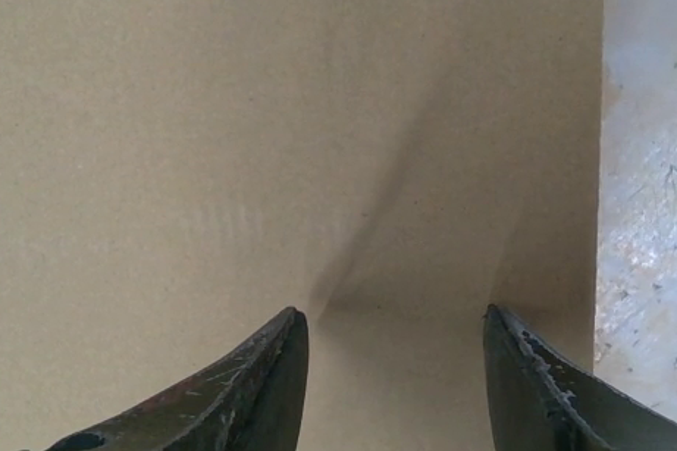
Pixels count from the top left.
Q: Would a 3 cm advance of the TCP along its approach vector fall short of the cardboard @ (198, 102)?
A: yes
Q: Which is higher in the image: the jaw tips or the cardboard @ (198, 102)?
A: the cardboard @ (198, 102)
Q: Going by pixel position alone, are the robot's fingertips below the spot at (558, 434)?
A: no
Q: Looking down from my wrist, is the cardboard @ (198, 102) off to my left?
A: yes
